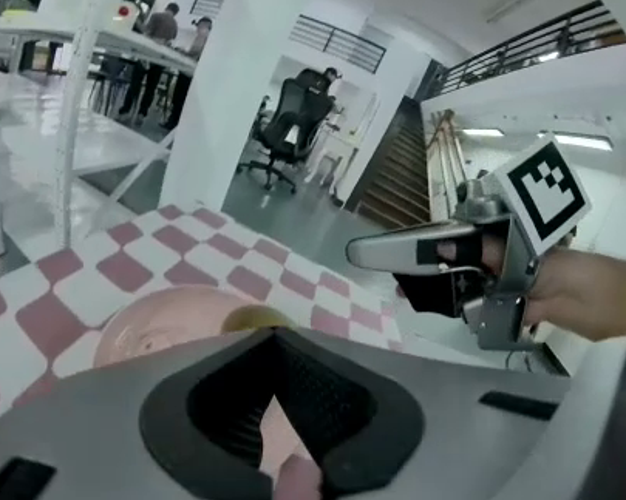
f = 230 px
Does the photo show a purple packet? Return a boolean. false
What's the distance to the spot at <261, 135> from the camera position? The spot at <261, 135> sits about 6.2 ft away.
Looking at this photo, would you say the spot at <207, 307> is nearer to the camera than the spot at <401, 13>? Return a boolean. true
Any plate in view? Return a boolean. true
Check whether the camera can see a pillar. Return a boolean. true
